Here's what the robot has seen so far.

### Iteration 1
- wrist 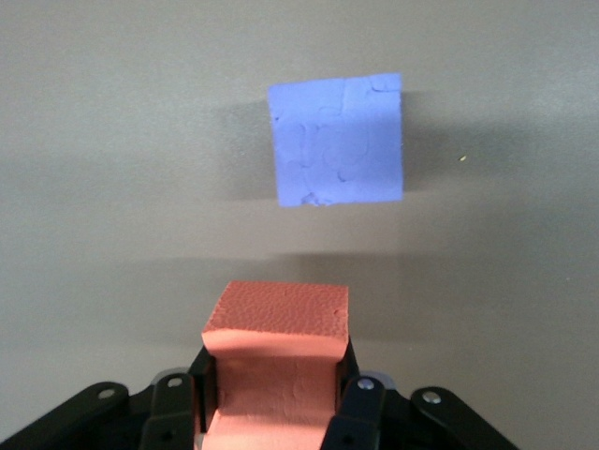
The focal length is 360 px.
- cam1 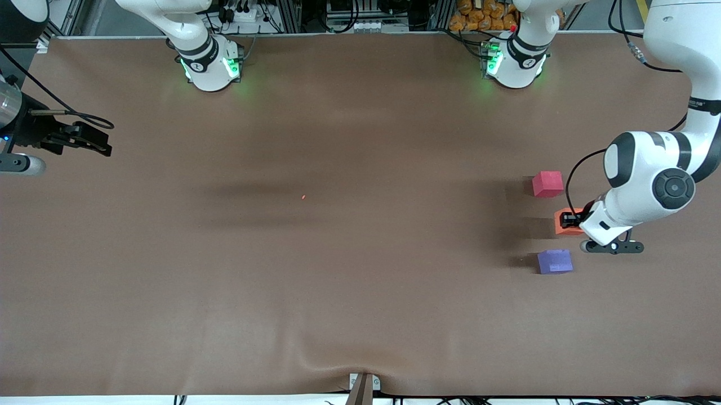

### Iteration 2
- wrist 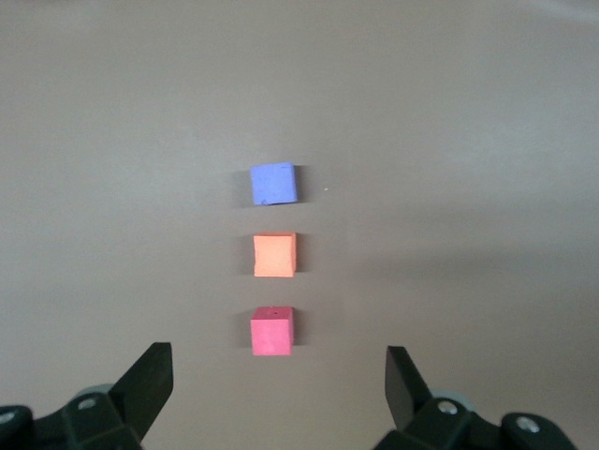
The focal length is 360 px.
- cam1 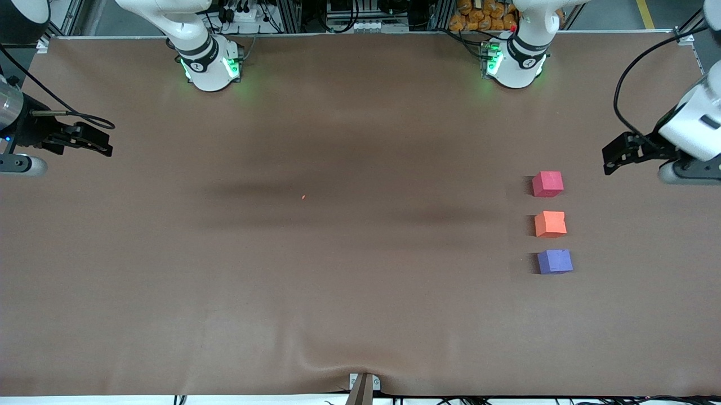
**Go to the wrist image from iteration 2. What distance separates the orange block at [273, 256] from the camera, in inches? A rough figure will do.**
22 inches

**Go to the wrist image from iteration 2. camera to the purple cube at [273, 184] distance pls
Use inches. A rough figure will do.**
21 inches

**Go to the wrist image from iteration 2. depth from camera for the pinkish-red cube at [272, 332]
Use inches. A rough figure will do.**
22 inches

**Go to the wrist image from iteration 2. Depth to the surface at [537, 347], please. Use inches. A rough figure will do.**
24 inches

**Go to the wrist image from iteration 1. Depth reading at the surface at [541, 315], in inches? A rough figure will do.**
10 inches

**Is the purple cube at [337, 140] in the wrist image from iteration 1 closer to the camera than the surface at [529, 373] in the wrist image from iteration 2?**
yes

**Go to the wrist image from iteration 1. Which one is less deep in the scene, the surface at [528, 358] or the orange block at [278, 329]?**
the orange block at [278, 329]

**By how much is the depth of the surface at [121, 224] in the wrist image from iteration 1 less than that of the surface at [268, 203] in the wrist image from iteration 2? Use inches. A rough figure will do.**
11 inches

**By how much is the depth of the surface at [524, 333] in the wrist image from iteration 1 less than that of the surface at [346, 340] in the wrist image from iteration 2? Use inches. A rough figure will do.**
14 inches

